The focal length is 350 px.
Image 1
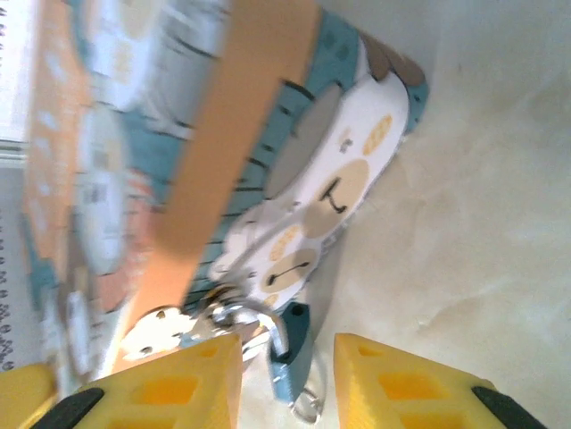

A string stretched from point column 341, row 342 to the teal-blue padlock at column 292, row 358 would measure 1.3 in.
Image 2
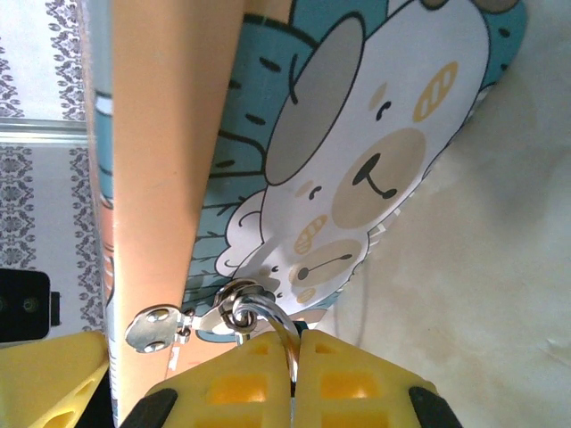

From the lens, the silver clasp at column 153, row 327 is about 2.9 in away.
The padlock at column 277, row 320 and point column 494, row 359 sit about 1.9 in from each other.
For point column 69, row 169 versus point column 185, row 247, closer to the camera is point column 185, row 247.
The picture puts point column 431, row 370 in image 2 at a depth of 3.6 in.
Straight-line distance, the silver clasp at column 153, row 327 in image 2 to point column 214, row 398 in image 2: 0.8 in.
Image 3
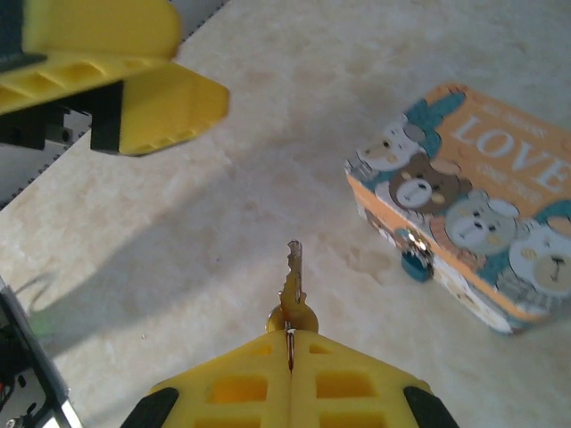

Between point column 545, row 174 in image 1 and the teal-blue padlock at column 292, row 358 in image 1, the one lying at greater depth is the teal-blue padlock at column 292, row 358 in image 1.
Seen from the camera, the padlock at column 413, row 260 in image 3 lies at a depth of 11.1 in.
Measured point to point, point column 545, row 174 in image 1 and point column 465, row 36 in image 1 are 1.6 in apart.
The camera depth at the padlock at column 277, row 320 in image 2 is 3.5 in.
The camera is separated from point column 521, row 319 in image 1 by 3.4 in.
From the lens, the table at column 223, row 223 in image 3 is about 15.5 in away.
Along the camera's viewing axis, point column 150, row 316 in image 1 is 3.4 in out.
